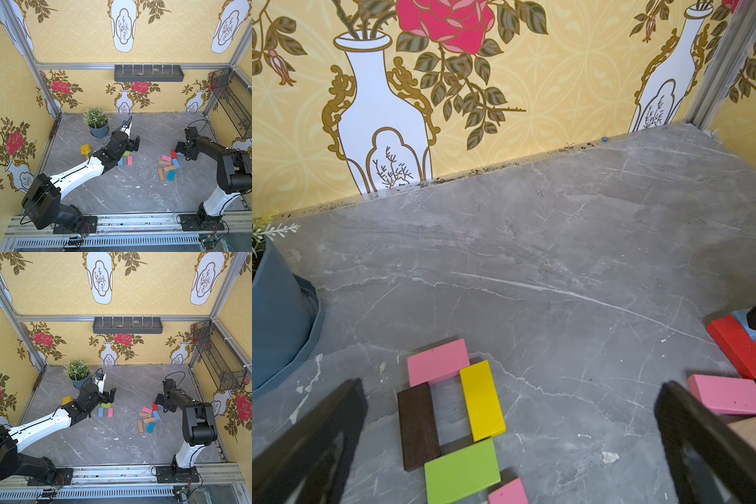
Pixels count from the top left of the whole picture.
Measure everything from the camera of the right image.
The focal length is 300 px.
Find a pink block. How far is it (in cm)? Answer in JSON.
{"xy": [436, 361], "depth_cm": 30.4}
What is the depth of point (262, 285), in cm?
23.7
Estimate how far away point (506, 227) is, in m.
0.44
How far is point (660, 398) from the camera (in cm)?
9.5
